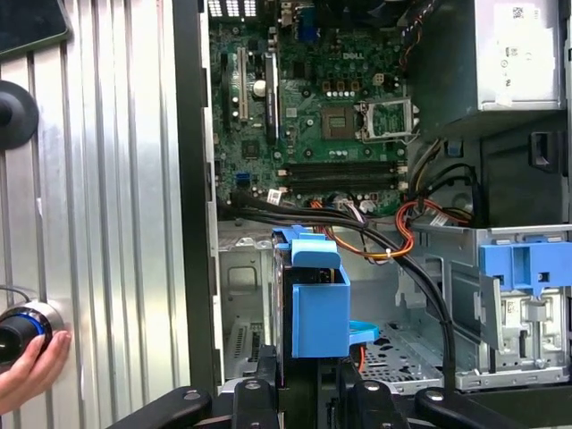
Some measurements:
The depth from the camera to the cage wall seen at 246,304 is 0.453 m.
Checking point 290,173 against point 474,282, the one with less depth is point 474,282.
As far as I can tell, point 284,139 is 0.440 m from the camera.
